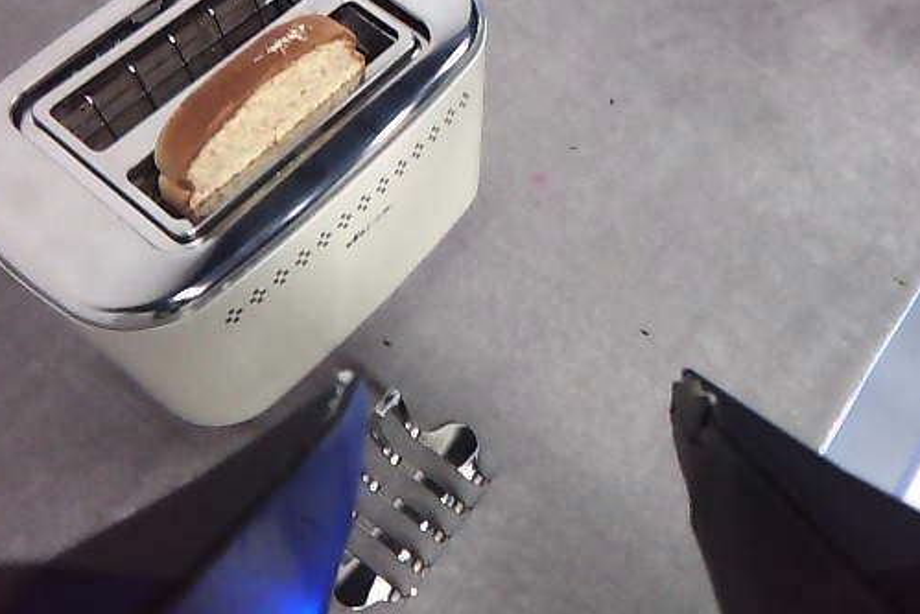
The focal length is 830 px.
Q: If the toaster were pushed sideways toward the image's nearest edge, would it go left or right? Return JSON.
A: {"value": "left"}
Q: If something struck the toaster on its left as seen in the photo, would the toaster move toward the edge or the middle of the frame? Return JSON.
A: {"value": "the middle"}
